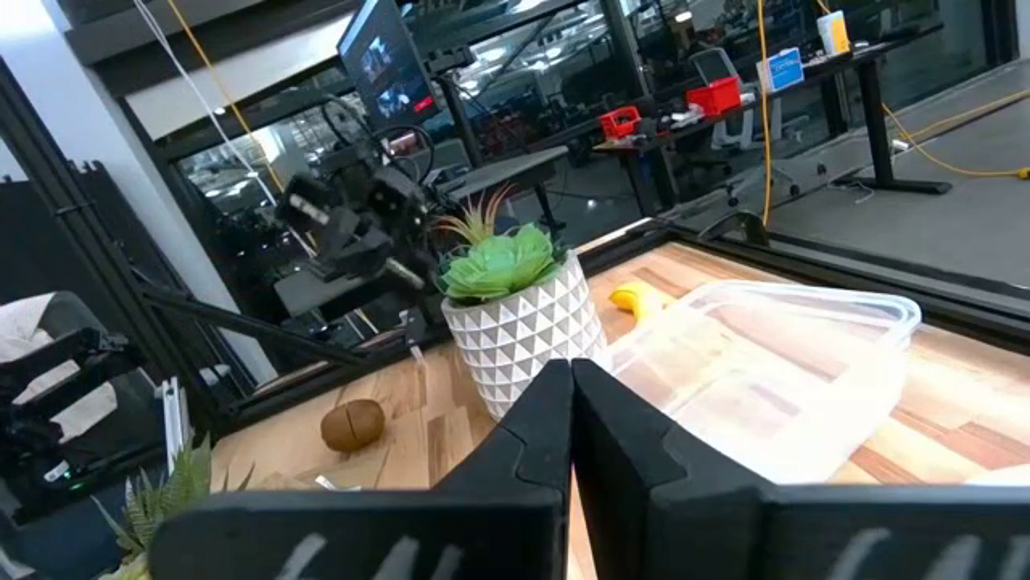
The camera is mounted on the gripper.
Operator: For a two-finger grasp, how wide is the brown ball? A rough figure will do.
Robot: 63 mm
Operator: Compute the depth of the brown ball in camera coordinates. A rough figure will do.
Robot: 530 mm
